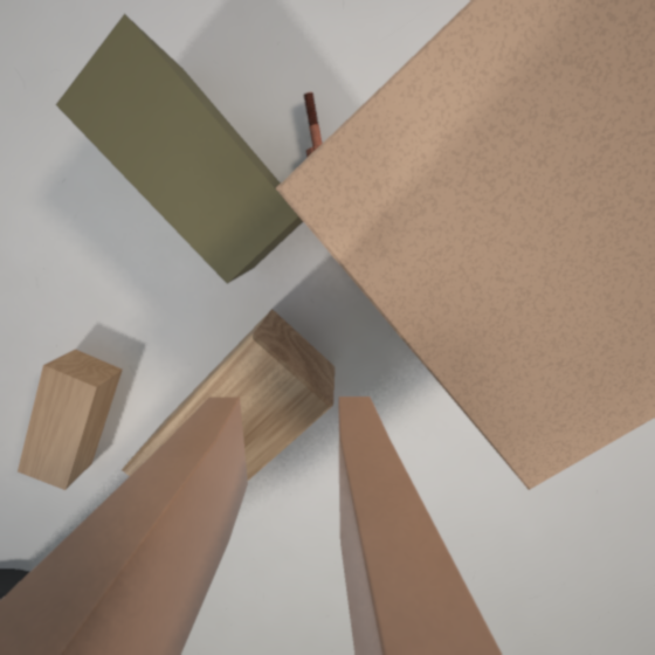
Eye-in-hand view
The block at (267, 390) - right of the hand or not? Return JSON.
=> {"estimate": false}
Operator question: how far should I jog the arm left/right and up/down to center on the block at (179, 151), in cm? Return JSON. Count left and down as positive.
=> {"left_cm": 4.8, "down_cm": -7.4}
What's the distance between the gripper's fingertips and the bolt at (312, 123), in cm? Return JSON.
=> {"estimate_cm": 14.4}
Suppose you drive the end effector forward by 1 centimetre. Would you still come up short of the surface at (551, 459)? Return JSON.
=> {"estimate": true}
Horizontal alignment with the box at (510, 219) requires moving which way, left or right? Return JSON.
=> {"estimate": "right"}
Tell me how to nudge the arm so it's aiming right at the surface at (551, 459). (in cm) Return JSON. Count left and down as positive.
=> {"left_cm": -7.5, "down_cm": 2.0}
